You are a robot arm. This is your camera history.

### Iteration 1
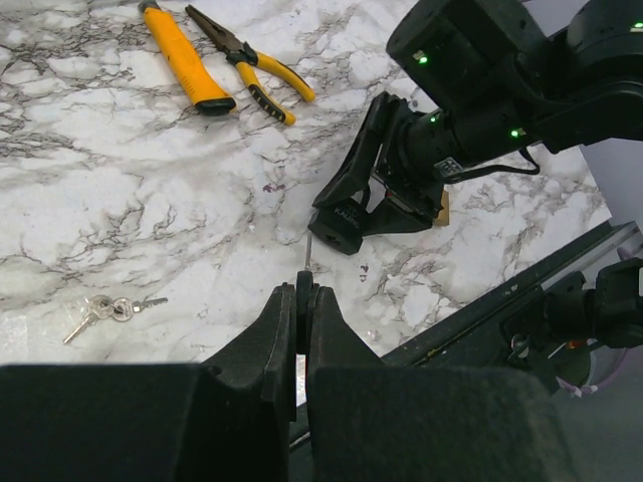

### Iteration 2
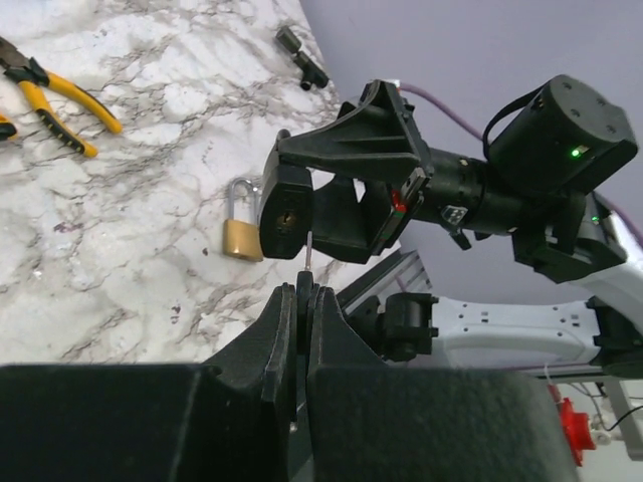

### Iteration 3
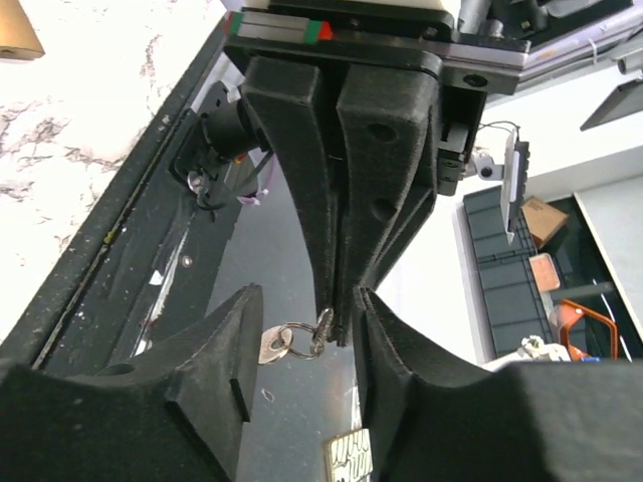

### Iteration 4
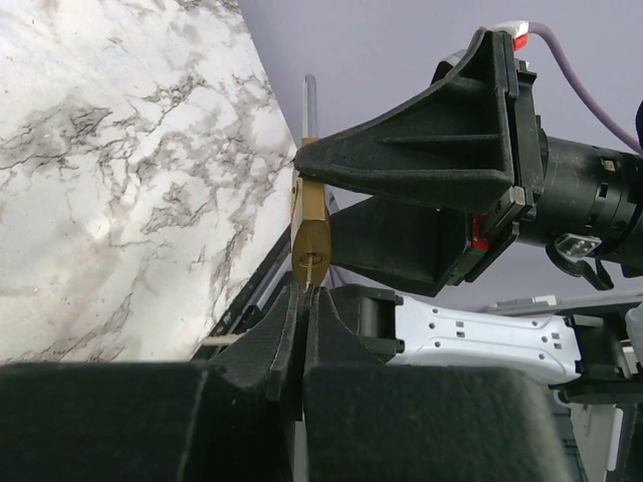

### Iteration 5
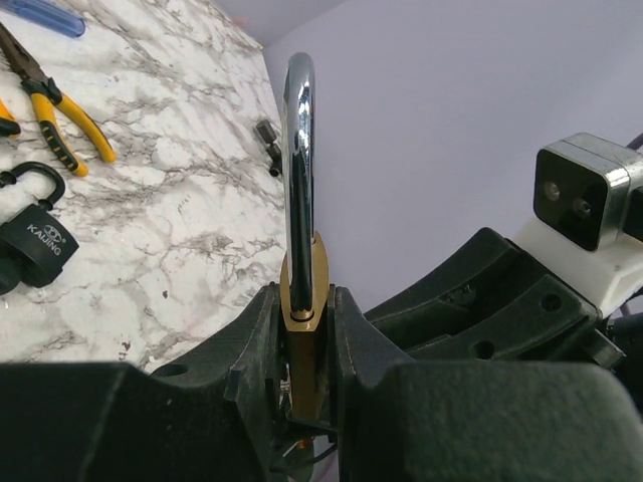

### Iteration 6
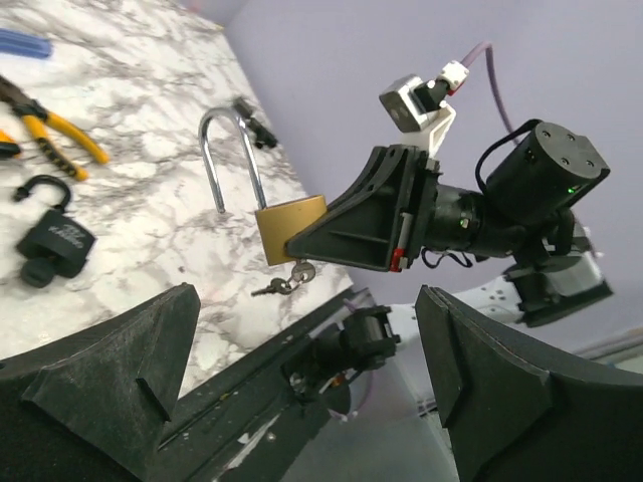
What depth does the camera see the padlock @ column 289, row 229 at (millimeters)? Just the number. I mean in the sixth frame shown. 308
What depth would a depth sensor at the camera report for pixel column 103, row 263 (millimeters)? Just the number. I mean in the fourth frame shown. 287
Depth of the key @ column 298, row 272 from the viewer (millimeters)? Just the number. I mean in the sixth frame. 331
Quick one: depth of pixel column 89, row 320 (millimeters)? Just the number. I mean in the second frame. 358
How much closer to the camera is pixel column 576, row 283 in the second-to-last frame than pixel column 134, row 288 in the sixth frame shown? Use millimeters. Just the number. 270
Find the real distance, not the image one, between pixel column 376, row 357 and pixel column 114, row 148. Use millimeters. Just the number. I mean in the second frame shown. 431
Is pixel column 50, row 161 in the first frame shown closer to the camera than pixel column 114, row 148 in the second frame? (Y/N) Y.
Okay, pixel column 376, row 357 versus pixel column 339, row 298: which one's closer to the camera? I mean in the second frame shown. pixel column 376, row 357
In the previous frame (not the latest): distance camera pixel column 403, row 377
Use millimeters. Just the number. 39
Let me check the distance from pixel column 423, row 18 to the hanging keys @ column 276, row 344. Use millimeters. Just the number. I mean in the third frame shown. 121
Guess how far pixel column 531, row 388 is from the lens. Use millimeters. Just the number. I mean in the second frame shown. 33
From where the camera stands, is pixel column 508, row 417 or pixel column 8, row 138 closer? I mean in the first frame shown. pixel column 508, row 417
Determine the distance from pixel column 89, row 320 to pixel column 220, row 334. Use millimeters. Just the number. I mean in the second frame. 140
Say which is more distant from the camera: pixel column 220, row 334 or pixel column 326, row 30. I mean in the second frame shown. pixel column 326, row 30
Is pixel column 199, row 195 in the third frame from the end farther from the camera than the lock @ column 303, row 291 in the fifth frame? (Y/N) Y.
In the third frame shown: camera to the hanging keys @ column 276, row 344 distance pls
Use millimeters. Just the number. 157
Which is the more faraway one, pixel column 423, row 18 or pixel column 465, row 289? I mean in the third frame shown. pixel column 465, row 289
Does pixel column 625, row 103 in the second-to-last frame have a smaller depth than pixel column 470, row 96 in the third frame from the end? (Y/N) N.
